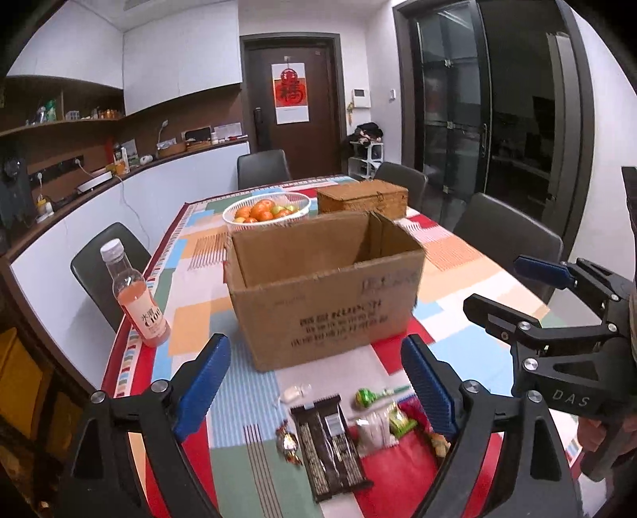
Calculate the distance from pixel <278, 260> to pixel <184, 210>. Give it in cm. 91
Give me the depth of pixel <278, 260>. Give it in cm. 40
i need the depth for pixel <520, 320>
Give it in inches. 4
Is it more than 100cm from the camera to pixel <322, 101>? Yes
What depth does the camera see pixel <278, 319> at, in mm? 269
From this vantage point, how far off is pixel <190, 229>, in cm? 81
